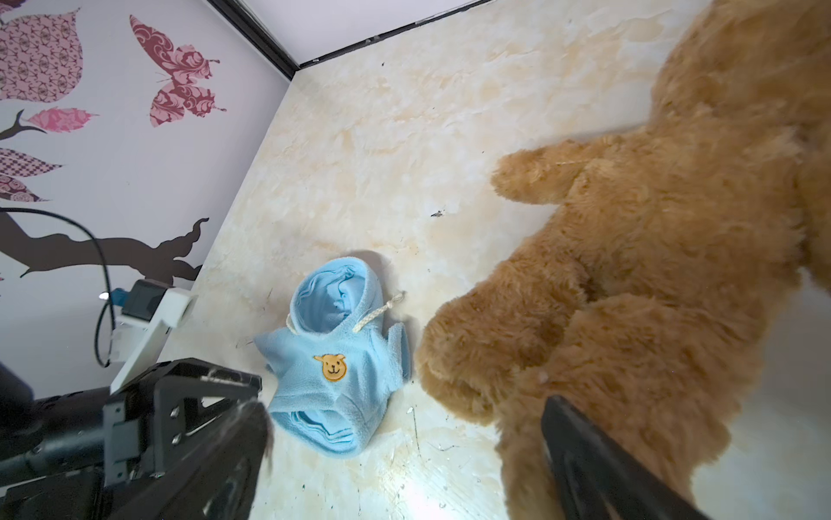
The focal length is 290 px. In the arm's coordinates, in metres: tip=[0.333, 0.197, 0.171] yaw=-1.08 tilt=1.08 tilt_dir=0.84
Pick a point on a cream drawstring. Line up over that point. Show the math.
Cream drawstring: at (379, 311)
Spot straight below the gripper: (520, 415)
Error right in the picture ≈ -0.115 m
Error up in the picture ≈ 0.089 m
Picture right, in the arm's axes = (cos(yaw), sin(yaw)) = (cos(-1.08), sin(-1.08)) = (0.471, -0.882)
Picture up, in the arm's axes = (-sin(yaw), cos(yaw)) = (0.882, 0.471)
Move = error right * picture right + error up * picture up = -0.115 * (0.471, -0.882) + 0.089 * (0.882, 0.471) = (0.024, 0.143) m
Target = tip + move = (0.333, 0.197) + (0.024, 0.143) = (0.357, 0.340) m
Length of the move = sqrt(0.024^2 + 0.143^2) = 0.145 m
Lined up to begin with (within 0.02 m)? 0.145 >= 0.02, so no
